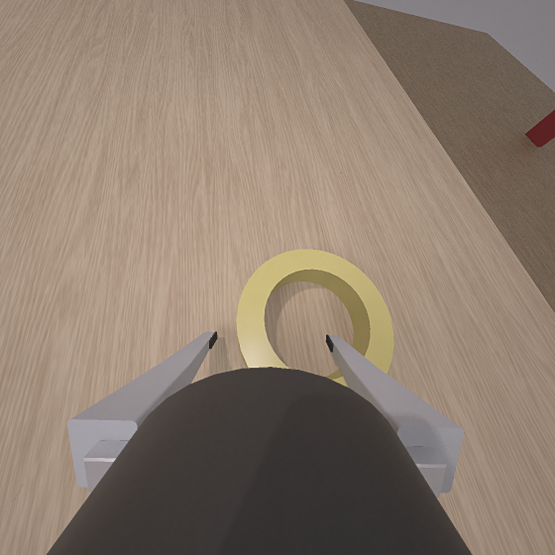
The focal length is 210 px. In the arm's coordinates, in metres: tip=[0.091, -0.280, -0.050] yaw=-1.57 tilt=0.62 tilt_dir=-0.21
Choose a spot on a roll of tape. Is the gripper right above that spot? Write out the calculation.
Roll of tape: at (330, 277)
Spot straight below the gripper: (269, 339)
Error right in the picture ≈ 0.045 m
Error up in the picture ≈ 0.047 m
Picture right, in the arm's axes = (cos(yaw), sin(yaw)) = (cos(-1.57), sin(-1.57)) = (0.001, -1.000)
Picture up, in the arm's axes = (-sin(yaw), cos(yaw)) = (1.000, 0.001)
Move = error right × picture right + error up × picture up = 0.045 × (0.001, -1.000) + 0.047 × (1.000, 0.001) = (0.047, -0.045) m
Goal = tip + move = (0.091, -0.280) + (0.047, -0.045) = (0.138, -0.325) m
Length of the move = √(0.047² + (-0.045)²) = 0.065 m
Lined up (within 0.02 m)? 0.065 ≥ 0.02, so no
